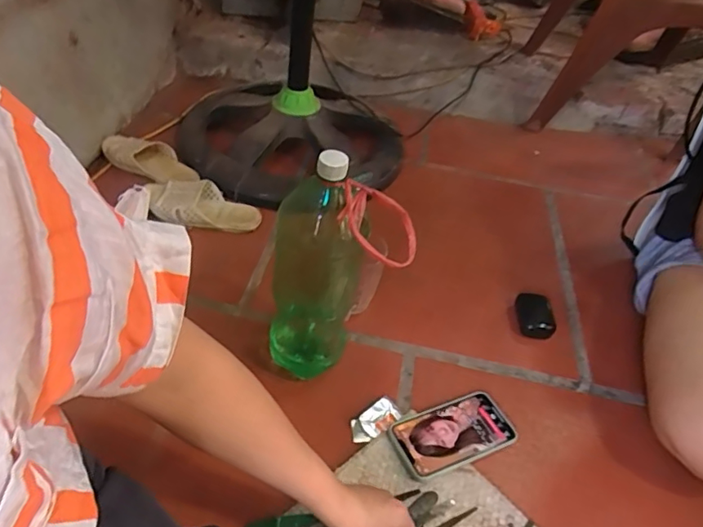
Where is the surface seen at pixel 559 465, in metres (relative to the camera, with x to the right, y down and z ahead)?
(0.261, 0.255, 0.686)

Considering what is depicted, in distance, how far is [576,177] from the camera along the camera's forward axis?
44.15 inches

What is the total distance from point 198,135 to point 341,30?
0.549 metres

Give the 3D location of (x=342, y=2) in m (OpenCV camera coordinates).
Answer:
(-0.025, -0.673, 1.370)

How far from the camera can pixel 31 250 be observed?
201 millimetres

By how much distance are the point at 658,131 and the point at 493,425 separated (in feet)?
3.183

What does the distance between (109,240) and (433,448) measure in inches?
20.65

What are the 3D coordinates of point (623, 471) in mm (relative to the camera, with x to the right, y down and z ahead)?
(339, 261, 688)

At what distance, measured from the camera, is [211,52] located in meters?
1.247

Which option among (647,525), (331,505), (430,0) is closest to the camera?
(331,505)

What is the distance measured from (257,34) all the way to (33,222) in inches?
47.89

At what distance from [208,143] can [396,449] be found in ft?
2.236

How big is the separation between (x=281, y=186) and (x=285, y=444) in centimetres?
62.5

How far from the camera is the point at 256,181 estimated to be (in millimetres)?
981

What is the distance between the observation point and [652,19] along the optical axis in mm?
1056

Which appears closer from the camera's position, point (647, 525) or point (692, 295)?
point (647, 525)

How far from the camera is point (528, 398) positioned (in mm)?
746

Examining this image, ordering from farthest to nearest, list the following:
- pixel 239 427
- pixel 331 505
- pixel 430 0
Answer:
pixel 430 0 → pixel 331 505 → pixel 239 427

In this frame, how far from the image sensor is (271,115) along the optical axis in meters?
1.051

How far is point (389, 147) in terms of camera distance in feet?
3.738

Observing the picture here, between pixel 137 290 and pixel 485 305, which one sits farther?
pixel 485 305

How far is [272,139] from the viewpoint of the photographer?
1.030 metres

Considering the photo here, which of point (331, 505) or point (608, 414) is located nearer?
point (331, 505)
